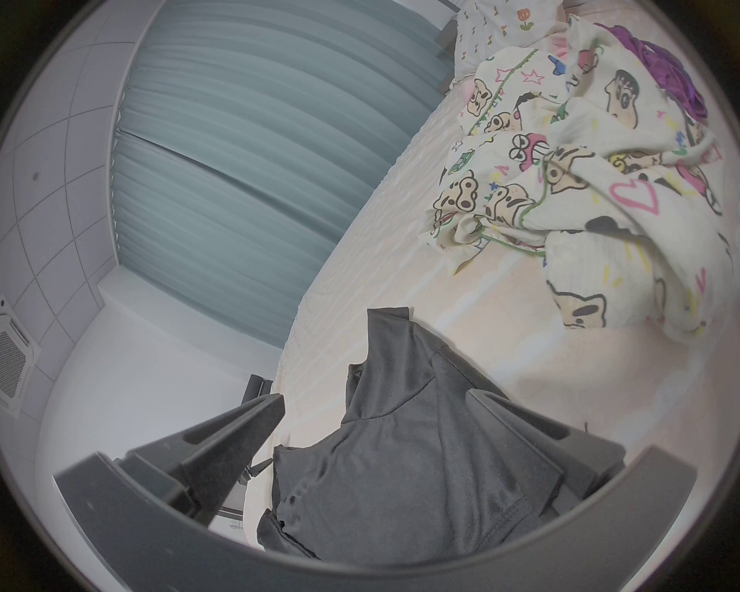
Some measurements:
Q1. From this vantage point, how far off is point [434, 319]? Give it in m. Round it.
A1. 0.21 metres

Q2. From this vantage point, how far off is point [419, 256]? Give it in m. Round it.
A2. 0.30 metres

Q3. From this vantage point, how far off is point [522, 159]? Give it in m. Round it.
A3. 0.12 metres

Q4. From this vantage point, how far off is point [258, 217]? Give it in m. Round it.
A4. 1.34 metres

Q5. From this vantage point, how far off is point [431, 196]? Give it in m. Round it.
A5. 0.34 metres

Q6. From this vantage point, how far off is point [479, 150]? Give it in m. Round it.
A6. 0.14 metres

